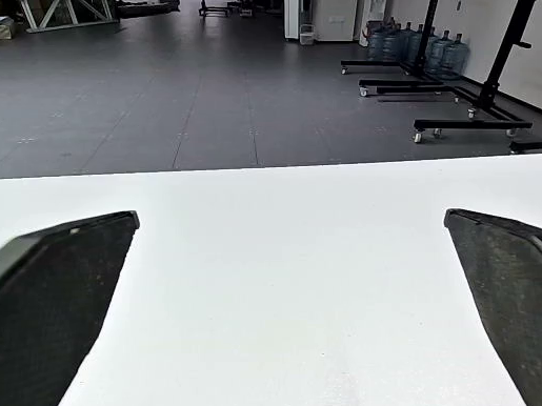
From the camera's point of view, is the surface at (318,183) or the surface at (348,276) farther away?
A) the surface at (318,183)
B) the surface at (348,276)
A
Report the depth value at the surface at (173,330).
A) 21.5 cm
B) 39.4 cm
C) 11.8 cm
A
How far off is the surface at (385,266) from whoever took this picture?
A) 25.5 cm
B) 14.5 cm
A
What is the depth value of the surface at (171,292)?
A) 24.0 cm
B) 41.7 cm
A
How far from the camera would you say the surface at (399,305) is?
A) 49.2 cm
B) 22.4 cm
B
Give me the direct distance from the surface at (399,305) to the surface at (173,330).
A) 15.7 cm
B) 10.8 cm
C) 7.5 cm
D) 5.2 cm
A
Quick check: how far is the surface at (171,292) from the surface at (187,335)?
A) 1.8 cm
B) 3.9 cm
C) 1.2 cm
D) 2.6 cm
B
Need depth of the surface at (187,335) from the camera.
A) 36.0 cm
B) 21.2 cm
B
